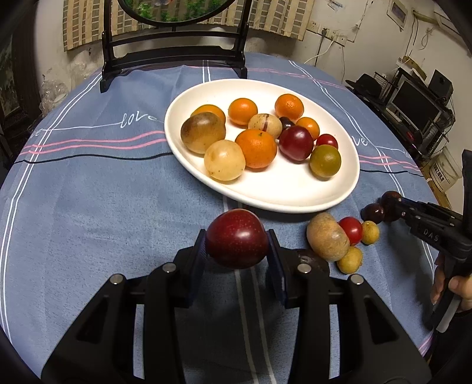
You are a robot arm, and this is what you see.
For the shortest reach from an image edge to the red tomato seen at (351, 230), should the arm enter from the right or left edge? right
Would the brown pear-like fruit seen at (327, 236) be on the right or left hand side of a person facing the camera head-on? left
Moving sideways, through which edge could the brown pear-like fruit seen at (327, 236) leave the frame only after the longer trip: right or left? left
